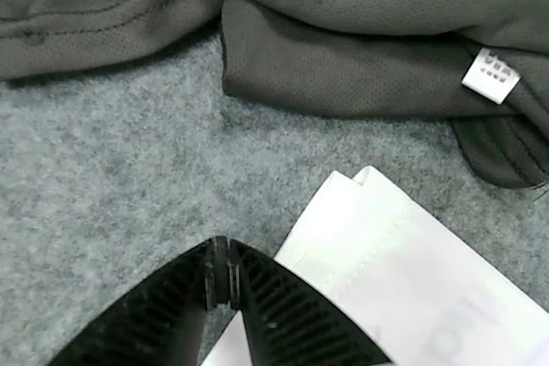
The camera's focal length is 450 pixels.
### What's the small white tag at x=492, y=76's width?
I'd say 1.4 cm.

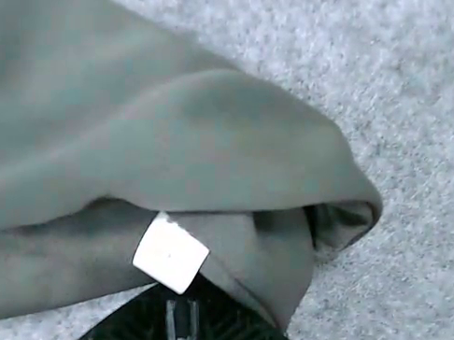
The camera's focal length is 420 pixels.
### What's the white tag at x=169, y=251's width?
I'd say 2.1 cm.

